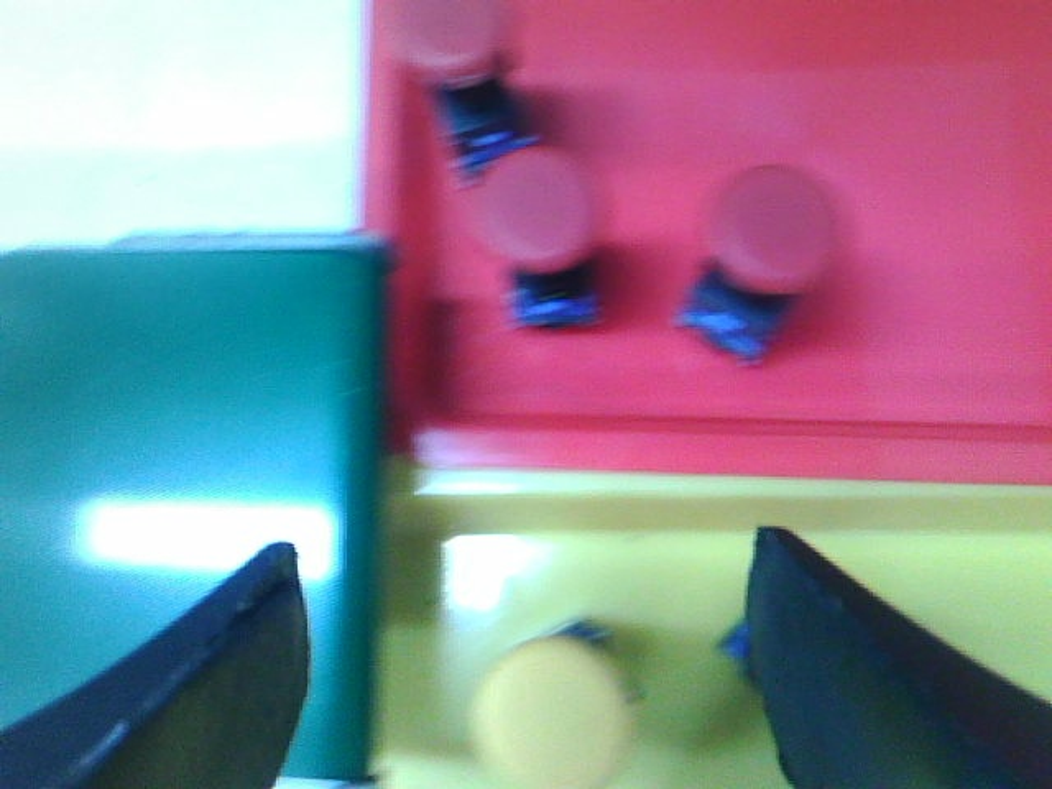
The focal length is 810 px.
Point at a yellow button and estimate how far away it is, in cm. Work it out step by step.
Location: (551, 715)
Opposite edges: (480, 758), (629, 679)
Size in the image = √((629 − 480)² + (758 − 679)²) = 169 px
Physical size ≈ 4.2 cm
Depth = focal length × physical size / size in the image = 810 × 4.2 / 169 = 20.1 cm
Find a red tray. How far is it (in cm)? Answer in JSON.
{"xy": [921, 133], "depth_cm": 31.1}
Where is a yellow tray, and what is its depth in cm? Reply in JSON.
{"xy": [658, 576], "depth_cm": 27.9}
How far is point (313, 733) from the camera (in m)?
0.210
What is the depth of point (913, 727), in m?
0.074
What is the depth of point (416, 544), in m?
0.286
